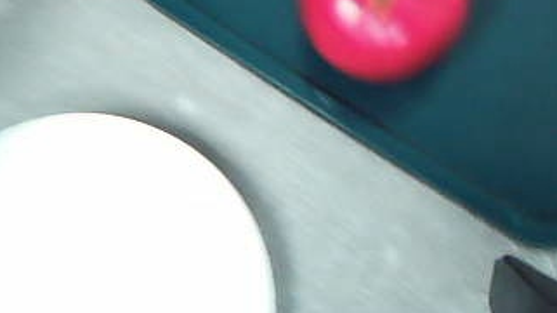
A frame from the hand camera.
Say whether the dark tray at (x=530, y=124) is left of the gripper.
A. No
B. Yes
A.
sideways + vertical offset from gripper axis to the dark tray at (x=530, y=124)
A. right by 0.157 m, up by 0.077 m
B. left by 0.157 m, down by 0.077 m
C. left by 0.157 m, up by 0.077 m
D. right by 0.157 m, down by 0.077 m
D.
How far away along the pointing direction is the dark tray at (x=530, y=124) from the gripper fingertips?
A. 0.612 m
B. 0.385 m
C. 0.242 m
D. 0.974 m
C.
